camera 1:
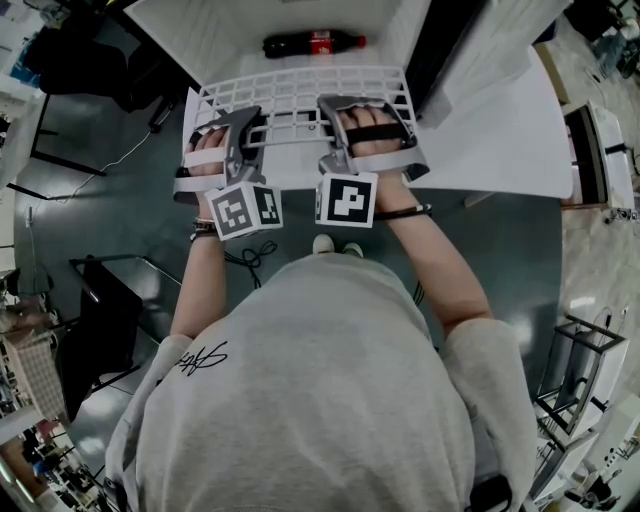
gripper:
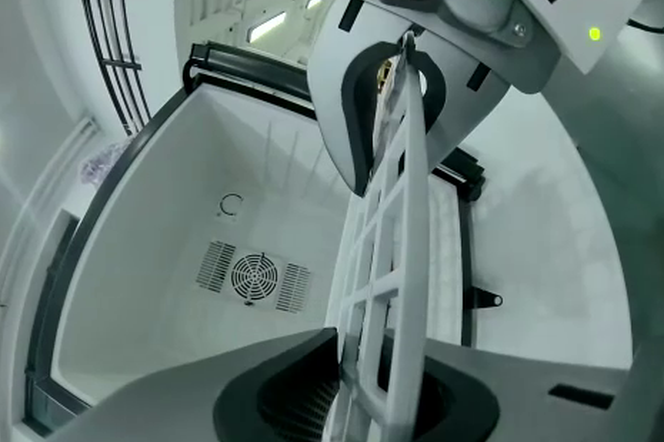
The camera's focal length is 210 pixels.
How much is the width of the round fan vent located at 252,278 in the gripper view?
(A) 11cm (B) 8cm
B
